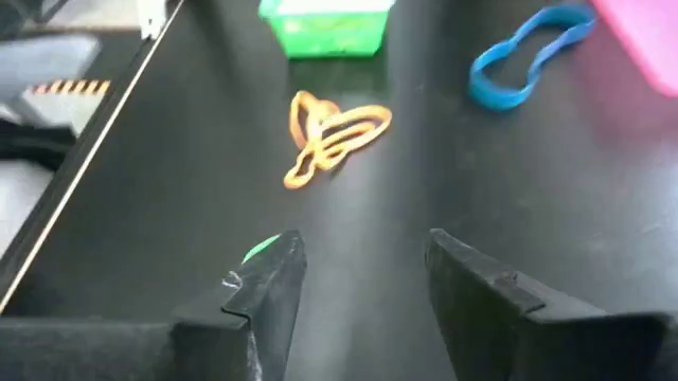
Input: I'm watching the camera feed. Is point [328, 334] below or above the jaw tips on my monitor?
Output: below
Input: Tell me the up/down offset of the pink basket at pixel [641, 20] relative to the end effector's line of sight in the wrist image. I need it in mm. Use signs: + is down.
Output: -87
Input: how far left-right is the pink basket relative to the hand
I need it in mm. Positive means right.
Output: 253
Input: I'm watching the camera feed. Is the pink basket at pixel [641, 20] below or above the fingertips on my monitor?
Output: above
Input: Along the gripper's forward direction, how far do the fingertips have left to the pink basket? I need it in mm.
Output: 234
